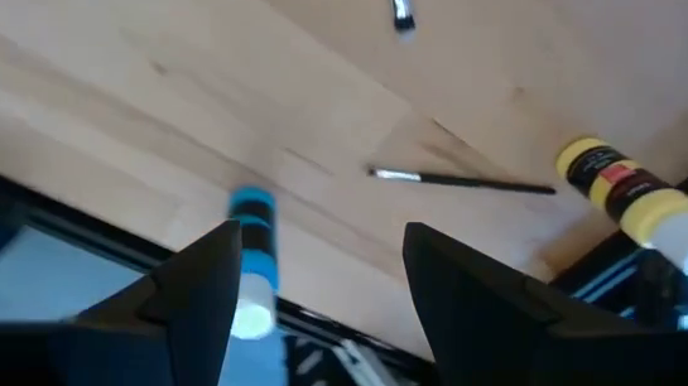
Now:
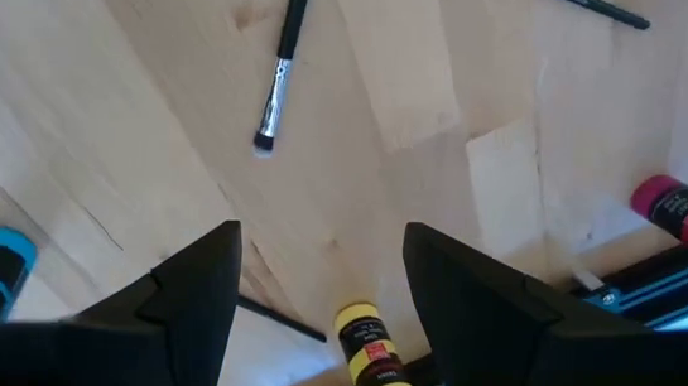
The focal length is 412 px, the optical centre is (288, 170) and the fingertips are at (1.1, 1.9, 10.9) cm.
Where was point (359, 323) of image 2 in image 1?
[584, 157]
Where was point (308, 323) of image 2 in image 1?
[527, 181]
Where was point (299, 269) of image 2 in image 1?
[492, 129]
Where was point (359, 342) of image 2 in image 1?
[591, 174]
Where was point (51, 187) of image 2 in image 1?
[261, 145]
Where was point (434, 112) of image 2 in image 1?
out of view
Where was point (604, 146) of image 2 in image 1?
out of view
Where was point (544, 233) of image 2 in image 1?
out of view
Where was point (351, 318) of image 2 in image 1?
[573, 157]
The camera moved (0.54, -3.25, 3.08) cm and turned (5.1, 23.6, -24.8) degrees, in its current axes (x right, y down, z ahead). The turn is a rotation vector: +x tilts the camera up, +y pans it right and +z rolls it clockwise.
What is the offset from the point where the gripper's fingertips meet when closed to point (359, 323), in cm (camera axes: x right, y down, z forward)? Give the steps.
In image 1: (584, 157)
Lens distortion: small
Corrected for the turn = (584, 157) rotated by (-5.1, -23.6, 24.8) degrees = (358, 265)
Parallax in y = 265 - 323 = -58 px
Pixels from centre = 265 - 170 = 95 px
Depth = (focal length · move down - pixels from centre · move ahead) / parallax = (412 · (-3.25) - 95 · 3.08) / (-58) = (-1339 - 292.6) / (-58) = -1631.6 / (-58) = 28.1 cm
Right of the camera = (x - centre x) · depth / focal length = (359 - 288) · 28.1 / 412 = 4.8 cm
Down from the camera = (y - centre y) · depth / focal length = (323 - 170) · 28.1 / 412 = 10.4 cm
Offset = (right, down, depth) - fingertips = (4.8, 10.4, 28.1) - (1.1, 1.9, 10.9) = (3.7, 8.5, 17.2) cm
Between the fingers? no
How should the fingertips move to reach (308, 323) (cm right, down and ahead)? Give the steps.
In image 1: (527, 181)
Lens distortion: small
Corrected for the turn = (527, 181) rotated by (-5.1, -23.6, 24.8) degrees = (311, 268)
Parallax in y = 268 - 323 = -55 px
Pixels from centre = 268 - 170 = 98 px
Depth = (focal length · move down - pixels from centre · move ahead) / parallax = (412 · (-3.25) - 98 · 3.08) / (-55) = (-1339 - 301.84) / (-55) = -1640.84 / (-55) = 29.8 cm
Right of the camera = (x - centre x) · depth / focal length = (308 - 288) · 29.8 / 412 = 1.4 cm
Down from the camera = (y - centre y) · depth / focal length = (323 - 170) · 29.8 / 412 = 11.1 cm
Offset = (right, down, depth) - fingertips = (1.4, 11.1, 29.8) - (1.1, 1.9, 10.9) = (0.3, 9.2, 18.9) cm
Between the fingers? no
